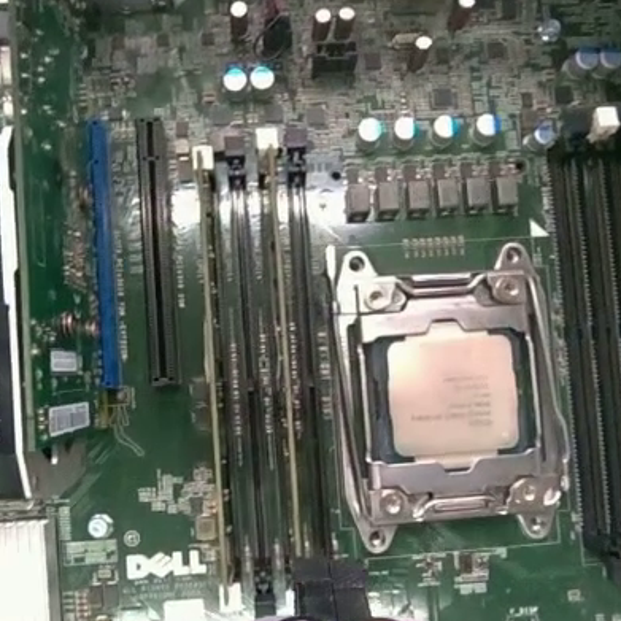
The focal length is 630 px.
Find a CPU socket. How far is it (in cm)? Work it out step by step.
Position in the image: (453, 432)
Edges: (335, 401), (557, 385)
Apparent size = √((557 - 335)² + (401 - 385)²) = 223 px
Real size ≈ 7.6 cm
Depth = focal length × real size / apparent size = 630 × 7.6 / 223 = 21.5 cm
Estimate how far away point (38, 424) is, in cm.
14.6
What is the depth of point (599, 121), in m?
0.208
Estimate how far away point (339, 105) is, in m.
0.223
